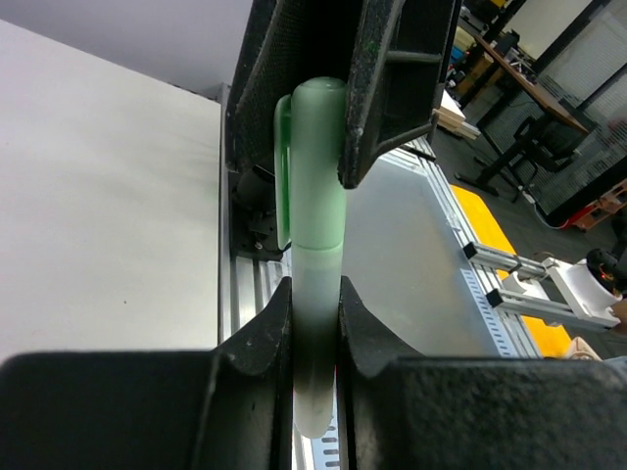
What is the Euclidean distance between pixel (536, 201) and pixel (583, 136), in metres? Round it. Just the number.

0.8

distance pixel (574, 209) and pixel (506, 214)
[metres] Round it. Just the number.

1.0

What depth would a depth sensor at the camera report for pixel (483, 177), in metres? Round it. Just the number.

3.6

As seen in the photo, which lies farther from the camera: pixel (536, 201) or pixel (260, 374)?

pixel (536, 201)

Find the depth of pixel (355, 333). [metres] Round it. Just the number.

0.1

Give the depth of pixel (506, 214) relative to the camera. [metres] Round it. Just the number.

3.4

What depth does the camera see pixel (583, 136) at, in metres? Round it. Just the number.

3.4

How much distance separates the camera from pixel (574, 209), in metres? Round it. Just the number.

3.8

